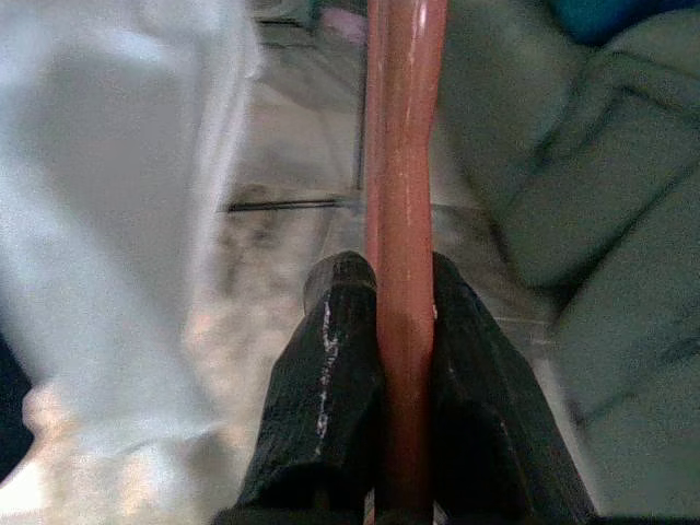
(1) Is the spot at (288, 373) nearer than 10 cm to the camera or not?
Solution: Yes
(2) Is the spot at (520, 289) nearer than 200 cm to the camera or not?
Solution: Yes
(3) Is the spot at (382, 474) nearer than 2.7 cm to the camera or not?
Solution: No
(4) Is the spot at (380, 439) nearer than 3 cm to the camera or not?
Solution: No
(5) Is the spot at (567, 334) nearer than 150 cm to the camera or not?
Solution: Yes
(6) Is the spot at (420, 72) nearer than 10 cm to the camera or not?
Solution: Yes
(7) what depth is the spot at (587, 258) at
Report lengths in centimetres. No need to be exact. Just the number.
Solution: 76
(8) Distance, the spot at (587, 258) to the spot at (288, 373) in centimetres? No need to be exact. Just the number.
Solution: 81
